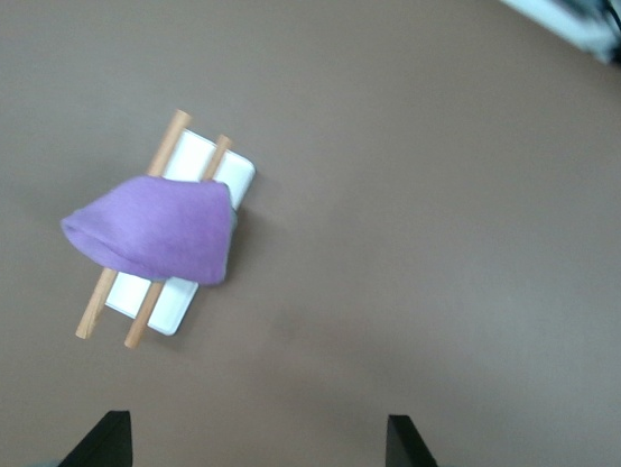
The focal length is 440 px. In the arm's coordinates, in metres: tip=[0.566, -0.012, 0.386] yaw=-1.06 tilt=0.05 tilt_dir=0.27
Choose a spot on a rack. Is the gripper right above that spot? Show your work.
Rack: pixel (175, 304)
Going straight down, the gripper lands at: (276, 310)
Offset right in the image ≈ -0.128 m
Offset up in the image ≈ 0.010 m
Image right, in the arm's axes = (cos(yaw), sin(yaw)) = (cos(-1.06), sin(-1.06)) = (0.489, -0.872)
Image up, in the arm's axes = (-sin(yaw), cos(yaw)) = (0.872, 0.489)
Move = offset right × image right + offset up × image up = -0.128 × (0.489, -0.872) + 0.010 × (0.872, 0.489) = (-0.054, 0.117) m
Goal = tip + move = (0.566, -0.012) + (-0.054, 0.117) = (0.512, 0.105) m
Length of the move = √((-0.054)² + 0.117²) = 0.129 m
Lined up (within 0.02 m)? 0.129 ≥ 0.02, so no
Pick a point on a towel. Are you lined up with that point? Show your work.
Towel: pixel (161, 229)
Going straight down, the gripper lands at: (276, 310)
Offset right in the image ≈ -0.107 m
Offset up in the image ≈ 0.097 m
Image right, in the arm's axes = (cos(yaw), sin(yaw)) = (cos(-1.06), sin(-1.06)) = (0.489, -0.872)
Image up, in the arm's axes = (-sin(yaw), cos(yaw)) = (0.872, 0.489)
Move = offset right × image right + offset up × image up = -0.107 × (0.489, -0.872) + 0.097 × (0.872, 0.489) = (0.032, 0.141) m
Goal = tip + move = (0.566, -0.012) + (0.032, 0.141) = (0.598, 0.129) m
Length of the move = √(0.032² + 0.141²) = 0.145 m
Lined up (within 0.02 m)? 0.145 ≥ 0.02, so no
